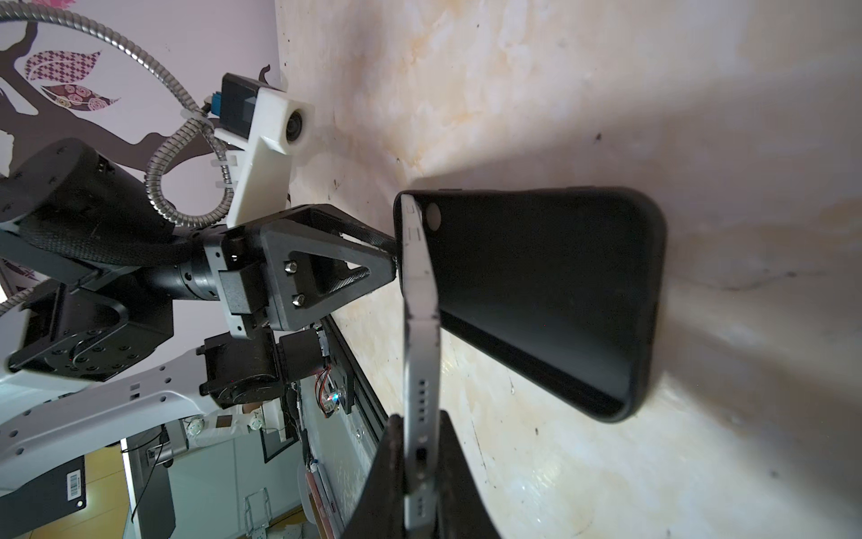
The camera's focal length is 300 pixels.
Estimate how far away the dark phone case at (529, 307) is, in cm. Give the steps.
Actual size ≈ 7.2 cm
Edges: (529, 191), (529, 379)
Apparent size = 379 − 191 = 188 px
Distance from the camera = focal length × actual size ÷ apparent size = 300 × 7.2 ÷ 188 = 11.5 cm
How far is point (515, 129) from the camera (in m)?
0.126
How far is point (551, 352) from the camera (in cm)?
11.8
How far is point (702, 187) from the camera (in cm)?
7.9
